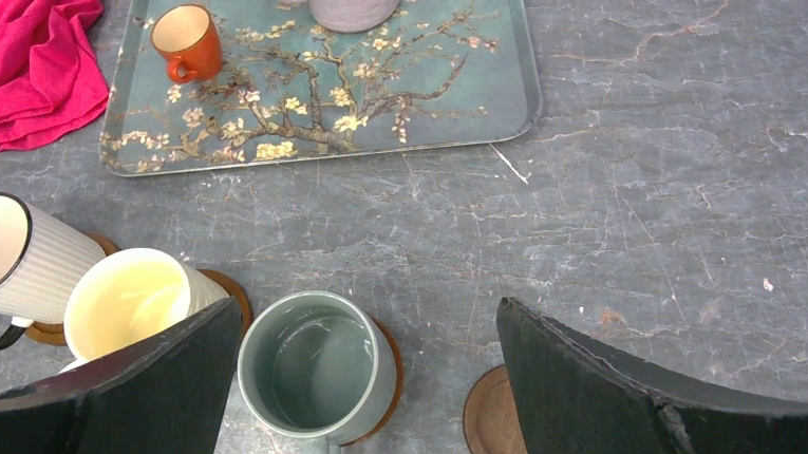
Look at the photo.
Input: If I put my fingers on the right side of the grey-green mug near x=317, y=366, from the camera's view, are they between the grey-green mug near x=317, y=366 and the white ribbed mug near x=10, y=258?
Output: no
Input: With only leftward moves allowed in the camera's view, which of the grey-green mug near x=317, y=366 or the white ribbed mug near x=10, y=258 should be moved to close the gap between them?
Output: the grey-green mug
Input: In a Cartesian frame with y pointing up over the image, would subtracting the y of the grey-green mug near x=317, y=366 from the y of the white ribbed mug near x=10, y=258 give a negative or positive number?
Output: positive
